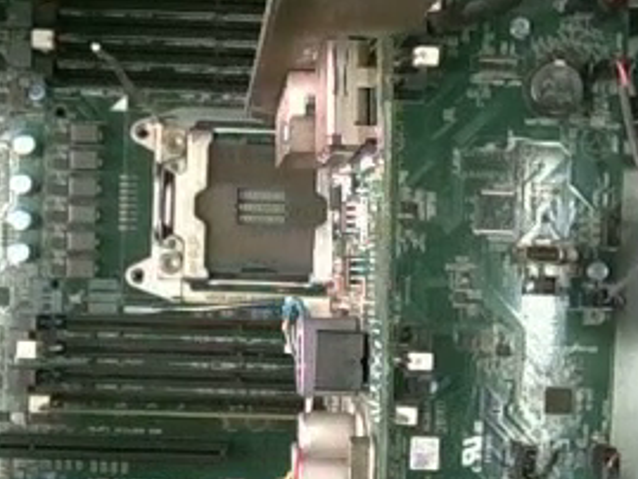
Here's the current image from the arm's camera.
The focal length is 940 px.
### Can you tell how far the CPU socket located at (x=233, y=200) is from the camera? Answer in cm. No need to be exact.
36 cm

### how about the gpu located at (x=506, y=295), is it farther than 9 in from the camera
yes

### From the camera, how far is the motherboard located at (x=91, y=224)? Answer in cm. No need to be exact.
36 cm

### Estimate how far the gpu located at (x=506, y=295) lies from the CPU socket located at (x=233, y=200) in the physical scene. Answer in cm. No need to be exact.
11 cm

